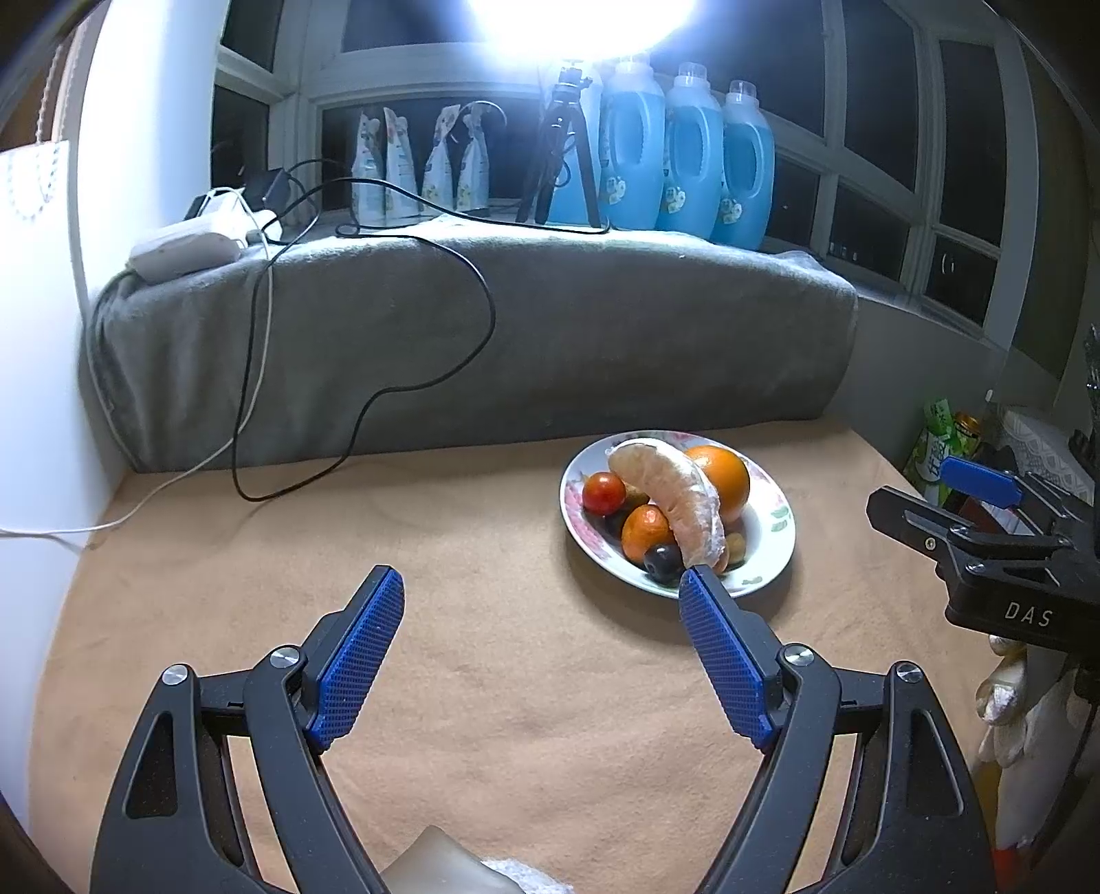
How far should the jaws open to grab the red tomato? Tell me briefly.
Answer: 1.1 inches wide.
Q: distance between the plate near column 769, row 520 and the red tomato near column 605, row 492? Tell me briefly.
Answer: Roughly 5.2 inches in a straight line.
